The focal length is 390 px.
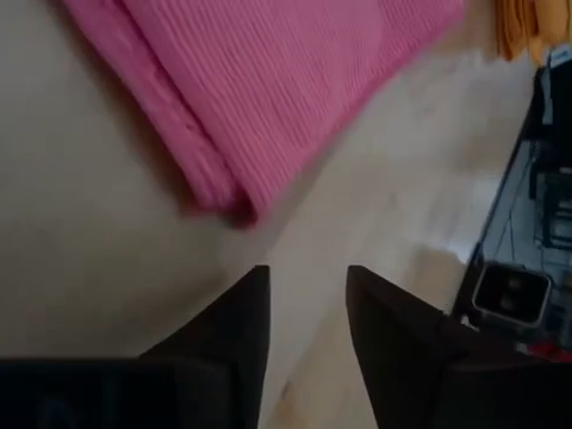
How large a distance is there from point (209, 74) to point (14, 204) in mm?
48

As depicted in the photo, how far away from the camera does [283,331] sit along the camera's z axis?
0.137 meters

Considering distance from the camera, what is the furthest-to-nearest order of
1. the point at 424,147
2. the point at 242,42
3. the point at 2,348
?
the point at 424,147, the point at 242,42, the point at 2,348

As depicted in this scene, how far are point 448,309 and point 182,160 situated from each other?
0.838 feet

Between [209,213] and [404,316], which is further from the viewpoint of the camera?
[209,213]

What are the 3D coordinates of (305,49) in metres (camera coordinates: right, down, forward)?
(0.006, -0.048, 0.113)

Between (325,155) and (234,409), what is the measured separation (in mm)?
96

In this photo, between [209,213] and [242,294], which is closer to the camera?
[242,294]

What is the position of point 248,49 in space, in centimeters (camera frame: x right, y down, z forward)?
(-0.9, -4.1, 9.7)

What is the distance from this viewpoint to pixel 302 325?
0.145 metres

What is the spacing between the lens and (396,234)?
195 millimetres

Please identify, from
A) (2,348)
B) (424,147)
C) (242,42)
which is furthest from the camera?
(424,147)

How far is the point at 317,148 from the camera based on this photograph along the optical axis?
0.123 meters

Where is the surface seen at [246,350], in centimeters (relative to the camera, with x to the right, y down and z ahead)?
(-0.7, 2.5, 7.0)

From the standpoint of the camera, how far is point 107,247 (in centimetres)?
8.3

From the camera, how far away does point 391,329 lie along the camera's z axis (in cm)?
7.6

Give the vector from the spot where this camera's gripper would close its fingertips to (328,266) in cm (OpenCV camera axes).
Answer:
(0.9, 0.0, 4.2)

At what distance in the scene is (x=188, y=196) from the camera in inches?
3.84

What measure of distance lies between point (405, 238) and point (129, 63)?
0.165 m

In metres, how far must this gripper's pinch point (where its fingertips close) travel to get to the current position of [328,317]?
0.054

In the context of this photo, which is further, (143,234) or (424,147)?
(424,147)

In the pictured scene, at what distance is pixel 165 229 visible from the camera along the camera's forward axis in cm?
9.3

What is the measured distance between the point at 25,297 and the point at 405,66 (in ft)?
0.551

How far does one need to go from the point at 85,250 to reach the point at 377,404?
0.071 metres

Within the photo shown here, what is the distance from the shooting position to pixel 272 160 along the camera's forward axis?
10.7 centimetres

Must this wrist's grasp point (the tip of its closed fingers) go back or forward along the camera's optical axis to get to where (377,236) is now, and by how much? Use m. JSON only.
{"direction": "forward", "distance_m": 0.070}

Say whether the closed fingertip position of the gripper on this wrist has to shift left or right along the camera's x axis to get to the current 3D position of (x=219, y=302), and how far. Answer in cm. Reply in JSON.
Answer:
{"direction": "left", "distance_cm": 2.1}
